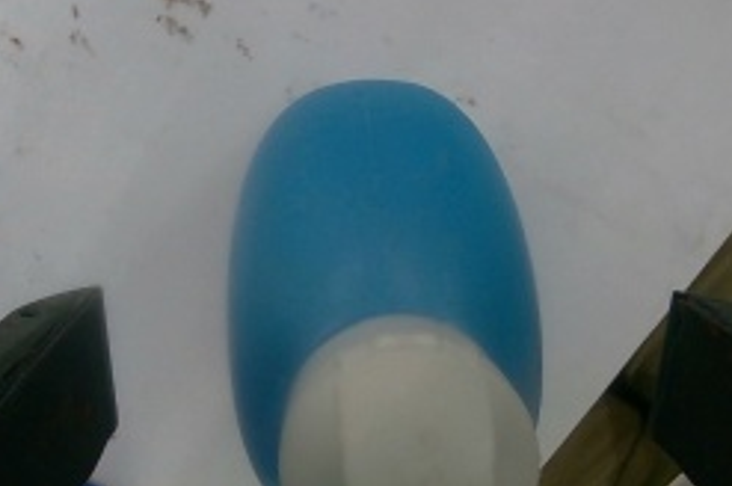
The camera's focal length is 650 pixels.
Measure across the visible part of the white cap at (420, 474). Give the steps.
Actual span: about 3.1 cm
Edge pixels: (283, 474), (537, 474)
Span in pixels = 537 - 283 = 254 px
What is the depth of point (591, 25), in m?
0.242
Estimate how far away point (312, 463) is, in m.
0.079
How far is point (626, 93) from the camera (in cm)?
24.8
